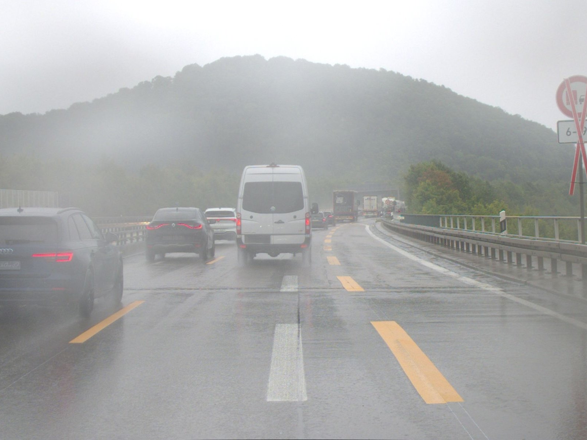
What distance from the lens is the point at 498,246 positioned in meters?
21.7

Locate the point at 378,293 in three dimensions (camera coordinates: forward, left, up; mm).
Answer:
(22020, -1488, -1286)

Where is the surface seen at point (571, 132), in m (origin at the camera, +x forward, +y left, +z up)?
(21.48, -4.74, 1.48)

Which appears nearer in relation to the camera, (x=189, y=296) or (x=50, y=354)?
(x=50, y=354)

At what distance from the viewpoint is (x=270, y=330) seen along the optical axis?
32011 millimetres

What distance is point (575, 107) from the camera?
2142 centimetres

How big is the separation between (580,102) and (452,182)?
256cm

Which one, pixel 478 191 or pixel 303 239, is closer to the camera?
pixel 478 191

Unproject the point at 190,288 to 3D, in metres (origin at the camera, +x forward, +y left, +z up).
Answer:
(35.58, 2.92, -1.94)

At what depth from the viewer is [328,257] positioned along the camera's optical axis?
32.2 metres

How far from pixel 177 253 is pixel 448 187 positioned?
15315 millimetres

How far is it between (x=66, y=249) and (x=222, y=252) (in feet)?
56.4

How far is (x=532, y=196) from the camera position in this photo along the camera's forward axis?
21.6m

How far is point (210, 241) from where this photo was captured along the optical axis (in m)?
35.5

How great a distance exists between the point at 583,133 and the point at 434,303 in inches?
151

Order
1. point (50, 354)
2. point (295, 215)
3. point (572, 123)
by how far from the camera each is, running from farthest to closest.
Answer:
point (295, 215), point (572, 123), point (50, 354)

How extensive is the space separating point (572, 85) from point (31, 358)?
40.7 feet

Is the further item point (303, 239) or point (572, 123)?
point (303, 239)

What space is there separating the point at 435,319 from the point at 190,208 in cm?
1151

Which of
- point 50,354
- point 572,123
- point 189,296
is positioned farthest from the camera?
point 189,296

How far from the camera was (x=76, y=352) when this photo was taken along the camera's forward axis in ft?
48.3

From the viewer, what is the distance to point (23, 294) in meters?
14.7

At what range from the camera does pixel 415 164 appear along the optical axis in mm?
21791
